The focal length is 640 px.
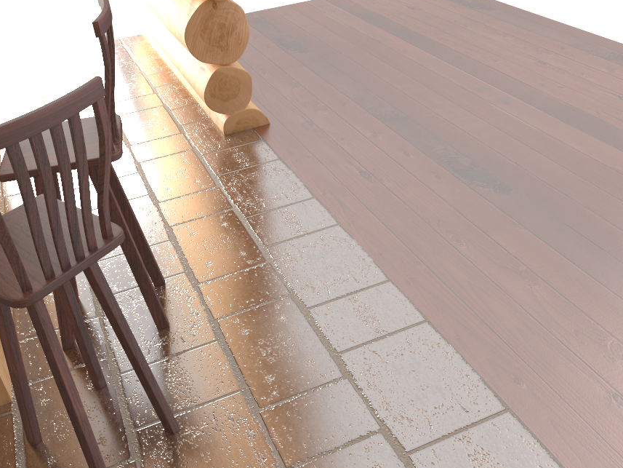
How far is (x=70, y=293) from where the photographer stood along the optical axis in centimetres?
213

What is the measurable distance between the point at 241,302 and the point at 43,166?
58.6 inches

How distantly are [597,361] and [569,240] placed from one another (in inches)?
30.6

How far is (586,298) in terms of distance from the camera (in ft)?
9.02

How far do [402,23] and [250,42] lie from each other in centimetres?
141

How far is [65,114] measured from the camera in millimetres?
1487

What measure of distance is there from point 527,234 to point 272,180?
143cm

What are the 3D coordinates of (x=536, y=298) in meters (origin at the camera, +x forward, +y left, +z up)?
(2.77, -0.95, -0.27)

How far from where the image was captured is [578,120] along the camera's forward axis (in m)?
4.10

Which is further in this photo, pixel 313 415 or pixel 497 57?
pixel 497 57

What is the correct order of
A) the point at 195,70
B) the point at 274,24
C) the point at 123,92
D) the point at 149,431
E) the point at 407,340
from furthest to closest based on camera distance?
the point at 274,24, the point at 123,92, the point at 195,70, the point at 407,340, the point at 149,431

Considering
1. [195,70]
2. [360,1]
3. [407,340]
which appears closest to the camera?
[407,340]

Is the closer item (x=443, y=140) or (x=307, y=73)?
(x=443, y=140)

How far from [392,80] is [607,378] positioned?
3.00 meters

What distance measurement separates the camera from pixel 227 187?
371 cm

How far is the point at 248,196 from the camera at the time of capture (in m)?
3.60

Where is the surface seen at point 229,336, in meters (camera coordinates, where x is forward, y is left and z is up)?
(2.69, 0.34, -0.43)

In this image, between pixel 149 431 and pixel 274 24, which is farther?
pixel 274 24

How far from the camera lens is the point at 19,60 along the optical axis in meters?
5.86

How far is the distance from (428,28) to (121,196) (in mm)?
3998

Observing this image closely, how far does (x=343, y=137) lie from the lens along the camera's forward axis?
413cm

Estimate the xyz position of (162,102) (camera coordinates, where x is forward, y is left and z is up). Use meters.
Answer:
(4.81, 1.12, 0.99)

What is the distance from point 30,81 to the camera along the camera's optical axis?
5.39 m
